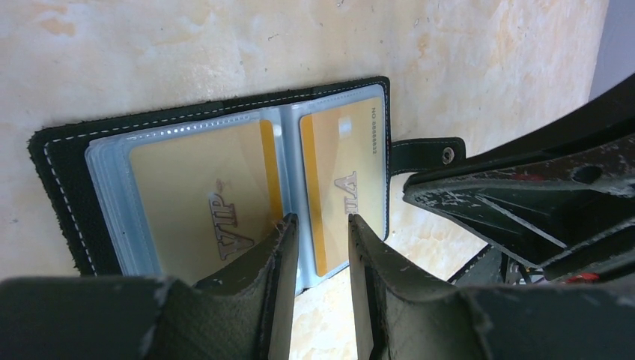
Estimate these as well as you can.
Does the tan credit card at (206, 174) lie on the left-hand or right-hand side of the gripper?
Horizontally, the tan credit card at (206, 174) is offset from the gripper to the left.
